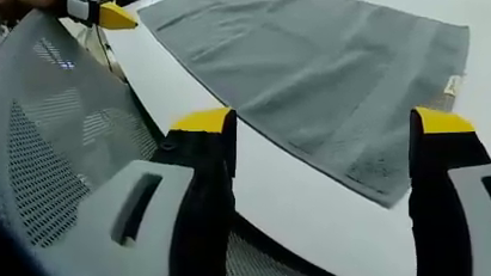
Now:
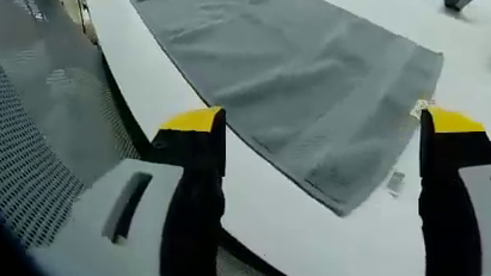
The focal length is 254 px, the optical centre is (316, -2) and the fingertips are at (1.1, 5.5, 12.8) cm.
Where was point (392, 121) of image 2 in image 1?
[427, 102]
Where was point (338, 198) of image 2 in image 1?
[382, 190]
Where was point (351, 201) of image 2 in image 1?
[395, 191]
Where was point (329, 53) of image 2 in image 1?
[353, 45]
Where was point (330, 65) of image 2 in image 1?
[356, 57]
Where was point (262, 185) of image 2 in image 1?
[301, 186]
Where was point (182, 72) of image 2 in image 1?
[210, 90]
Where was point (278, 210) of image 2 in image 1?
[321, 210]
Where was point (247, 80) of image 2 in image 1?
[275, 86]
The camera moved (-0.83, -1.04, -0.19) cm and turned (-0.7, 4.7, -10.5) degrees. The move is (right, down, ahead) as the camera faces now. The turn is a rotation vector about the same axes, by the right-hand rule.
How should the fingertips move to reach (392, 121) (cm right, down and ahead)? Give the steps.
Match in image 1: (427, 102)
Lens distortion: too large to triangulate
Estimated depth ~ 27.2 cm
Right of the camera ~ 9.3 cm
Down from the camera ~ 14.9 cm
Offset = (right, down, depth) - fingertips = (9.3, 14.9, 27.2) - (1.1, 5.5, 12.8) = (8.2, 9.4, 14.4) cm
Would the fingertips close on that exact spot? no
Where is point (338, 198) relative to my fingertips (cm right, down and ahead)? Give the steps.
Match in image 1: (382, 190)
Lens distortion: too large to triangulate
Estimated depth ~ 17.7 cm
Right of the camera ~ 2.0 cm
Down from the camera ~ 18.3 cm
Offset = (right, down, depth) - fingertips = (2.0, 18.3, 17.7) - (1.1, 5.5, 12.8) = (0.9, 12.8, 4.9) cm
Would the fingertips close on that exact spot? no
